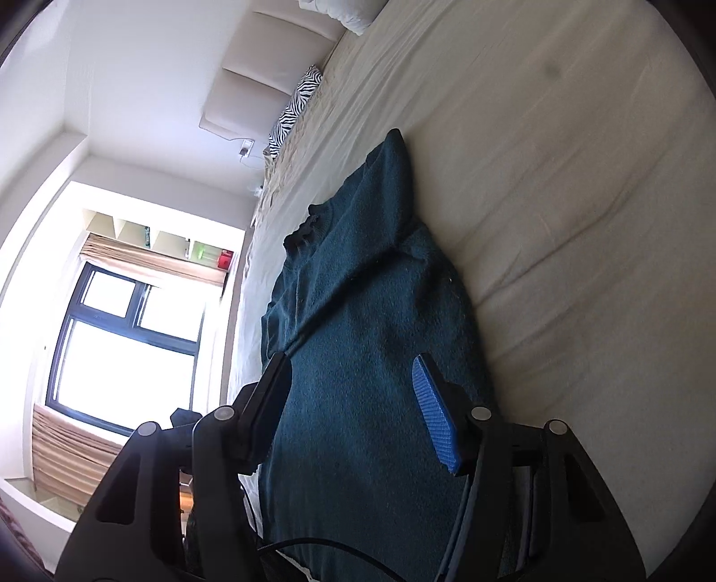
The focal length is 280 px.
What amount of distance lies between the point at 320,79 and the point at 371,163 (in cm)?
118.2

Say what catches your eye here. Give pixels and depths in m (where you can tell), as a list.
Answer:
- bright window [125,331]
- sweater [358,323]: 0.256 m

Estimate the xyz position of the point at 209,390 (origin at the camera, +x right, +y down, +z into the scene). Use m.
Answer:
(-1.196, 0.868, 1.988)

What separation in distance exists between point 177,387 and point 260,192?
1.875m

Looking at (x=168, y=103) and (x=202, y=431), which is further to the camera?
(x=168, y=103)

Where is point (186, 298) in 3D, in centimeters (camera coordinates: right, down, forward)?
(-169.5, 11.5, 247.9)

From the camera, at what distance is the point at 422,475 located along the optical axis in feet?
0.463

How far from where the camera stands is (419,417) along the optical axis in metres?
0.163

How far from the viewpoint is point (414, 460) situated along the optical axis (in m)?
0.152

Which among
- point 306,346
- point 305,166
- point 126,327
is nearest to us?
point 306,346

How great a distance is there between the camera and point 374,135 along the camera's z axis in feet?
1.102

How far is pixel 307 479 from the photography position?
0.250 m

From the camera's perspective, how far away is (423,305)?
186 mm

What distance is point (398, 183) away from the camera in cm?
23.9

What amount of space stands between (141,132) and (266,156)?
3.975 feet

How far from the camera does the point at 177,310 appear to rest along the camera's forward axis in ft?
7.806

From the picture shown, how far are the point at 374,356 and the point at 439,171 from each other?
0.526 feet

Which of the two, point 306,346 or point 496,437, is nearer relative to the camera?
point 496,437
